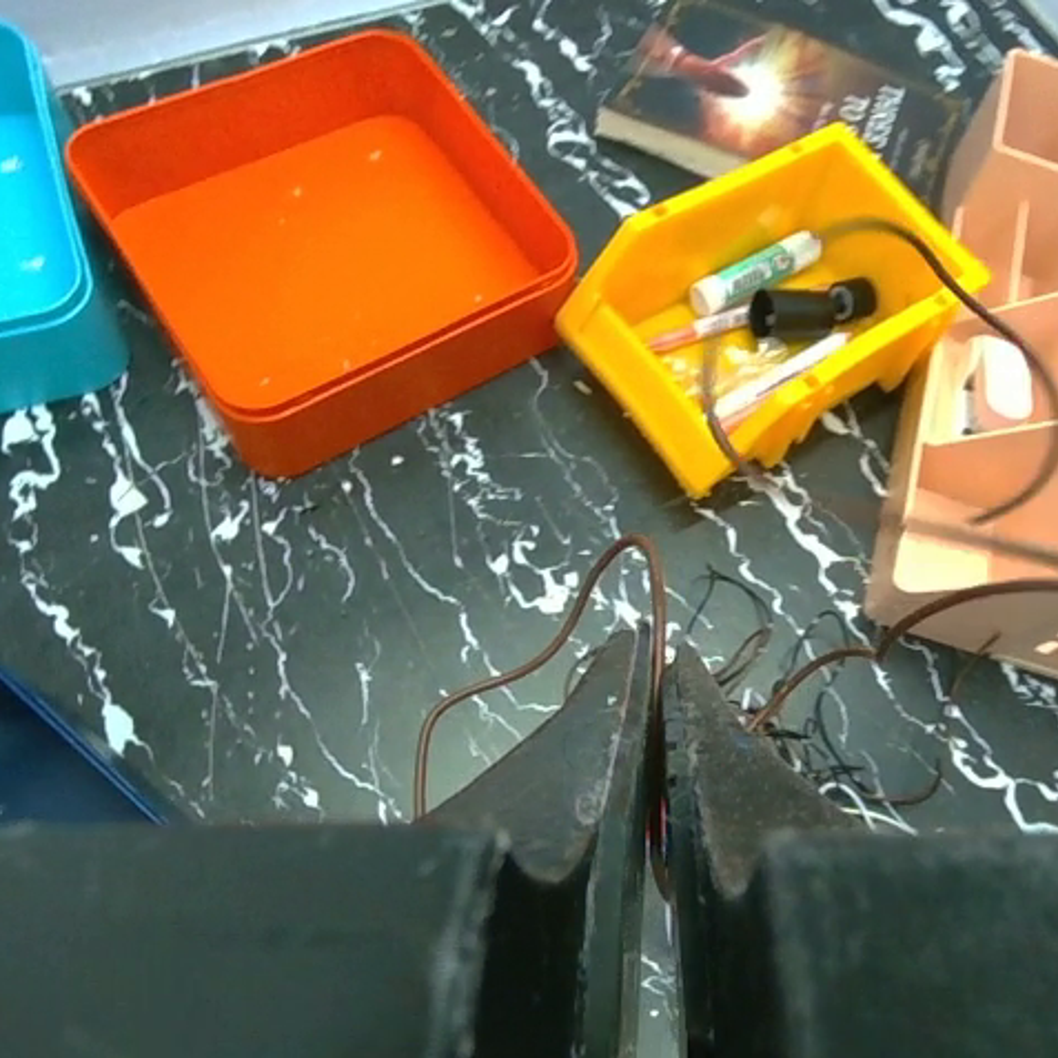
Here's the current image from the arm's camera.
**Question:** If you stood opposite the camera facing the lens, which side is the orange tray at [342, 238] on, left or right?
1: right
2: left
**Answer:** 1: right

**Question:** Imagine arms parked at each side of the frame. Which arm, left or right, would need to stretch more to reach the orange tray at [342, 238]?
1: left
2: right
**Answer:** 2: right

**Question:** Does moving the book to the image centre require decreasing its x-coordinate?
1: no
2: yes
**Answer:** 2: yes

